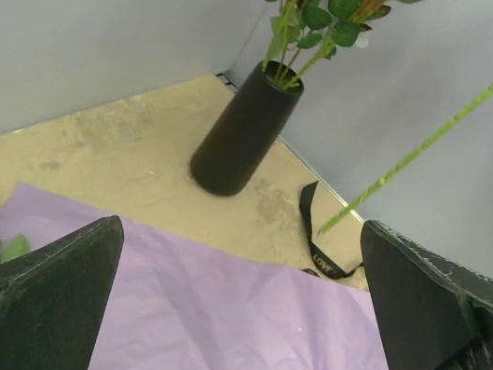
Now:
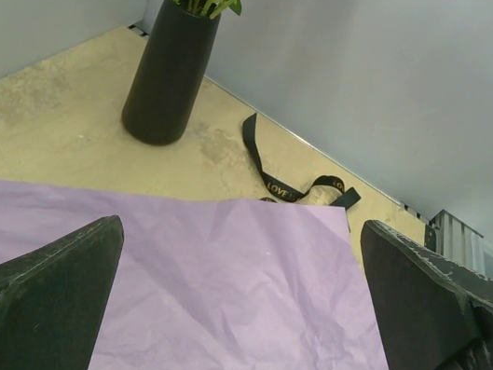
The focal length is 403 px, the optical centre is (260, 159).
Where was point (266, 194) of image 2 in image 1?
[310, 265]
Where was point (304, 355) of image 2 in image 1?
out of view
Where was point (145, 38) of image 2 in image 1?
[230, 90]
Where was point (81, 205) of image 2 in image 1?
[137, 239]
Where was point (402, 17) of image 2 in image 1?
[484, 119]
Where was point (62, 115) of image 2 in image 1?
[141, 149]
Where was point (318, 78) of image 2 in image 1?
[386, 159]
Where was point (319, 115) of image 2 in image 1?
[379, 194]
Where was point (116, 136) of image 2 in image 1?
[182, 178]
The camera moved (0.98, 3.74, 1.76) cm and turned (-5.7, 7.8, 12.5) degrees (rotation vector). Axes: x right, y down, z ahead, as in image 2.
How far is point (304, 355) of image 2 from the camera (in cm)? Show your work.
Match in image 1: out of view, so can't triangulate
Depth by eye: about 48.1 cm
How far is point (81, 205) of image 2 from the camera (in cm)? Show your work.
Match in image 1: (137, 239)
Lens distortion: small
With the camera's turn undone = (137, 239) rotated by (5.7, -7.8, -12.5) degrees = (94, 233)
Shift in y = 233 - 205 = 28 px
Pixels from centre = 233 - 159 = 74 px
Depth = (focal length * move down - pixels from centre * move ahead) / shift = (403 * 3.74 - 74 * 1.76) / 28 = (1507.22 - 130.24) / 28 = 1376.98 / 28 = 49.2 cm
